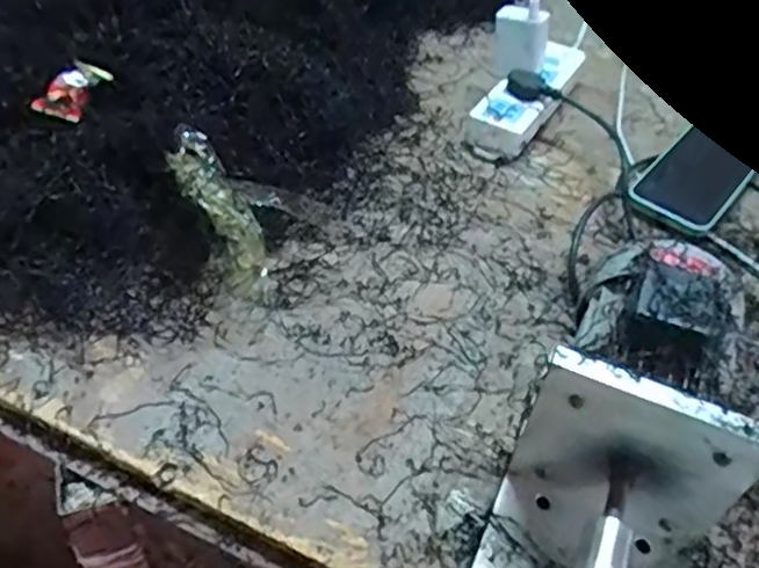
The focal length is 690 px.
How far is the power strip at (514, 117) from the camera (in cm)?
72.4
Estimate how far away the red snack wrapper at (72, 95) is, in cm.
56.8
